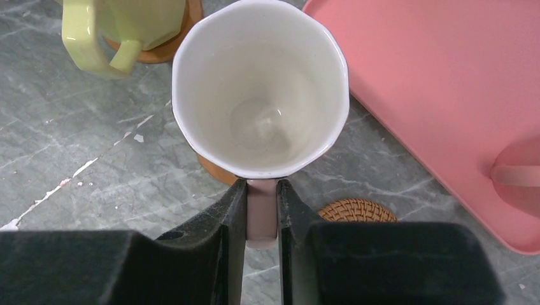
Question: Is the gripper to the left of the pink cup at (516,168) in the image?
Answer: yes

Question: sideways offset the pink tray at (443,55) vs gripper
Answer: right by 165 millimeters

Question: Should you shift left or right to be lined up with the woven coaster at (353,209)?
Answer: right

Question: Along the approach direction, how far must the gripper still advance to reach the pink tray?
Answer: 157 millimeters

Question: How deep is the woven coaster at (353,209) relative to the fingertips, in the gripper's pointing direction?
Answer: 34 millimeters

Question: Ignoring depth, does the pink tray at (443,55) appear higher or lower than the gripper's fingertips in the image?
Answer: higher

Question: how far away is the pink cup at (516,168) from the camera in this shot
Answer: 182 millimeters

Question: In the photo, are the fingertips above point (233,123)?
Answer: no

